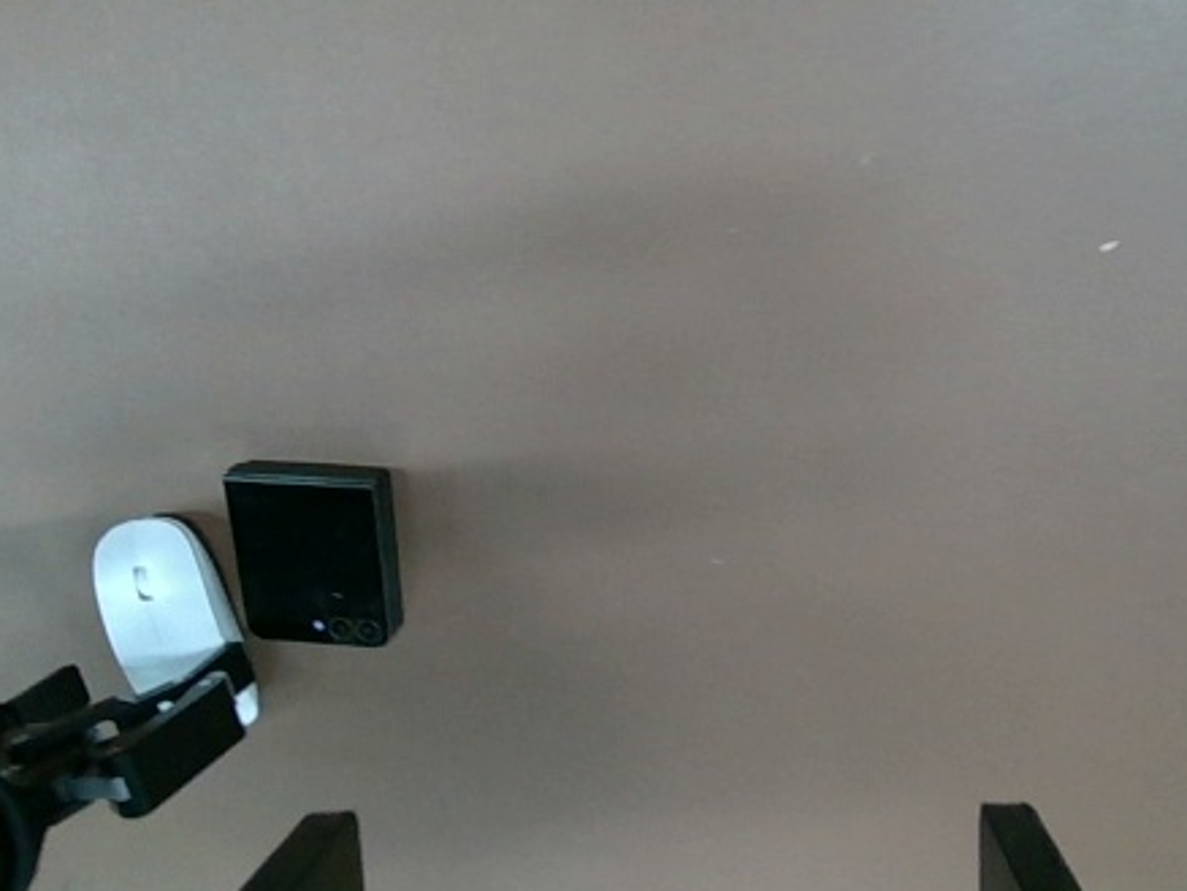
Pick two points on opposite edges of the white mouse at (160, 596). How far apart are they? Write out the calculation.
Physical size ≈ 5.4 cm
Edge pixels: (103, 619), (219, 573)
Size in pixels = √((219 − 103)² + (619 − 573)²) = 125 px
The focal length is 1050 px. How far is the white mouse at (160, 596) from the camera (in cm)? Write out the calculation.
Depth = focal length × physical size ÷ size in pixels = 1050 × 5.4 ÷ 125 = 45.4 cm
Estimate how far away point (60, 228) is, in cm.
44.7
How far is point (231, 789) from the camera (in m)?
0.537
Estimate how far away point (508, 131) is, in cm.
41.2
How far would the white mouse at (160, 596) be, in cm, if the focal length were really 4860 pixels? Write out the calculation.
Depth = focal length × physical size ÷ size in pixels = 4860 × 5.4 ÷ 125 = 210.0 cm
